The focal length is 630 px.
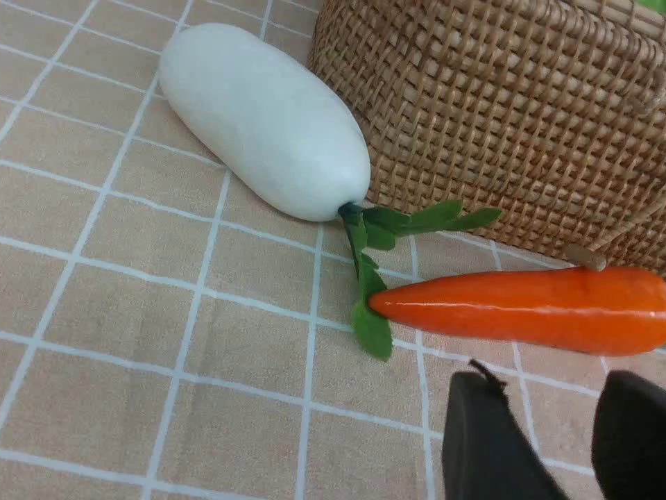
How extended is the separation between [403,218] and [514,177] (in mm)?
55

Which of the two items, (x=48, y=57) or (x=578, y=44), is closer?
(x=578, y=44)

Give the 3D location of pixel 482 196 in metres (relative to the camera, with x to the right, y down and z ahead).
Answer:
(0.073, -0.026, 0.311)

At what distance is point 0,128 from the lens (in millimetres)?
278

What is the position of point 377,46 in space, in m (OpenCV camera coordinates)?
(0.019, -0.088, 0.276)

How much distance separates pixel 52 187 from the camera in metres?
0.27

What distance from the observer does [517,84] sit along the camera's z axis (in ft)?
0.86

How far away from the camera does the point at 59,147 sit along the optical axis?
284mm

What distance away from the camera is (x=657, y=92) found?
0.855ft

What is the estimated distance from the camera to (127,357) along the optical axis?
0.729 feet

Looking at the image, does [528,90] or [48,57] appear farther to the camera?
[48,57]

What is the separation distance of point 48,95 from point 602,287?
0.921 feet

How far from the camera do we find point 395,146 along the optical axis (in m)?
0.29

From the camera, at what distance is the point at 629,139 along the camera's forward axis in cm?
27.4

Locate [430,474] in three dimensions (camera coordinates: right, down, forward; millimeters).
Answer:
(37, 85, 238)

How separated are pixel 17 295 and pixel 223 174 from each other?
0.12m

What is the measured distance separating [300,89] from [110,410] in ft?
0.53

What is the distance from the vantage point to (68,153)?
284 millimetres

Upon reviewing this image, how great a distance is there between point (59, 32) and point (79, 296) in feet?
0.63
